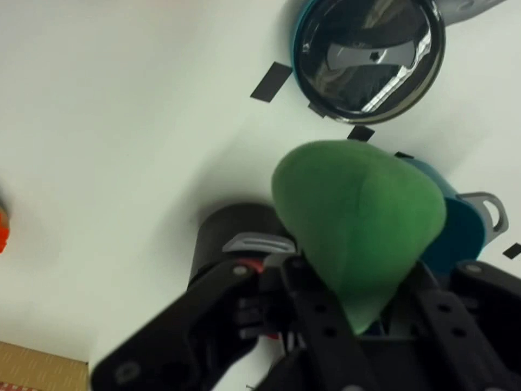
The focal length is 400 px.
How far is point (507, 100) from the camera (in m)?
0.365
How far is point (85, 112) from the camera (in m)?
0.351
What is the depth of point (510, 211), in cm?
43.7
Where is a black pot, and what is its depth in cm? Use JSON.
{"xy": [226, 231], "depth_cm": 35.0}
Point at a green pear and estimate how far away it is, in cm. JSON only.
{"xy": [359, 206], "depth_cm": 12.0}
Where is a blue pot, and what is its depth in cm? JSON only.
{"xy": [462, 228], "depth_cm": 36.7}
